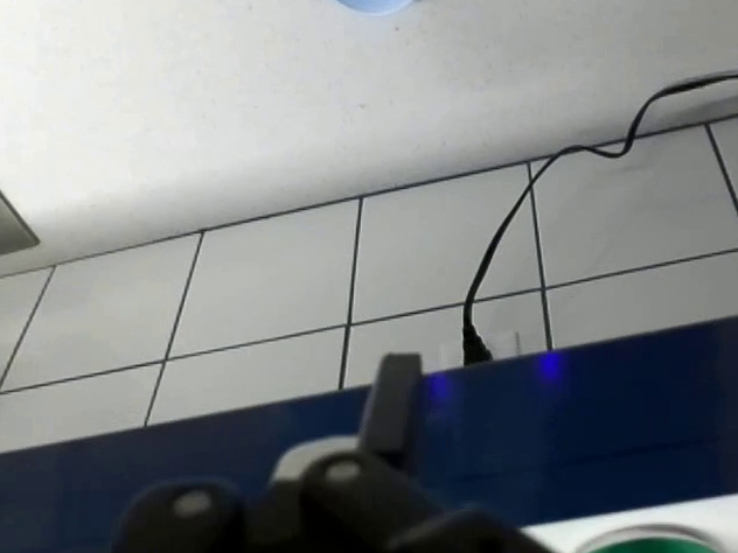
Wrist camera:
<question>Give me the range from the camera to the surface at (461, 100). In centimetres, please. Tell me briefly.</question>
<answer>Relative to the camera, the surface at (461, 100) sits at a depth of 90.9 centimetres.</answer>
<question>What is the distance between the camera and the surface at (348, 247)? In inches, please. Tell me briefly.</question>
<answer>The distance between the lens and the surface at (348, 247) is 37.7 inches.</answer>
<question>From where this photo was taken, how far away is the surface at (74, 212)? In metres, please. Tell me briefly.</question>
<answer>Looking through the camera, the surface at (74, 212) is about 1.074 metres away.</answer>
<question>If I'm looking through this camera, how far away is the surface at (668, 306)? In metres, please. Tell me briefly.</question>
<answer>The surface at (668, 306) is at a depth of 0.750 metres.</answer>
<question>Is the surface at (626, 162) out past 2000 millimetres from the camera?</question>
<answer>No.</answer>
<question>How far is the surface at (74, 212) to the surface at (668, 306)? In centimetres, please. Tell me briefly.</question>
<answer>The Euclidean distance from the surface at (74, 212) to the surface at (668, 306) measures 70.2 centimetres.</answer>
